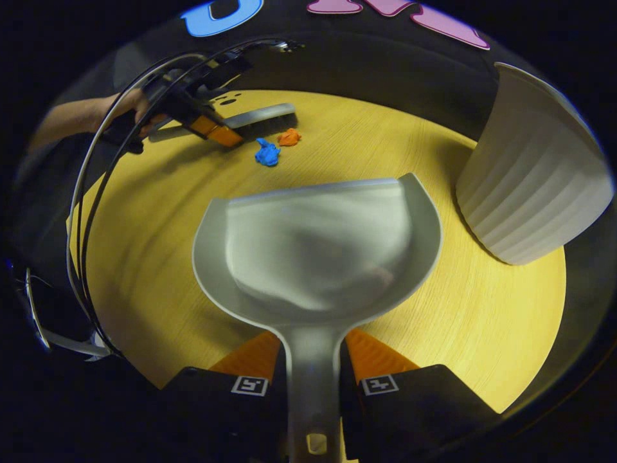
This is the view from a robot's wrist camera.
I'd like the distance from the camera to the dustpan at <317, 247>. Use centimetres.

17 cm

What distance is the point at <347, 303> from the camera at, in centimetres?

14 cm

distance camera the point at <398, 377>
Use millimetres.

59 mm

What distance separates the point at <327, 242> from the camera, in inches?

7 in

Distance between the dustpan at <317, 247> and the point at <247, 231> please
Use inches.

3 in

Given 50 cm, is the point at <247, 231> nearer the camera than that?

yes

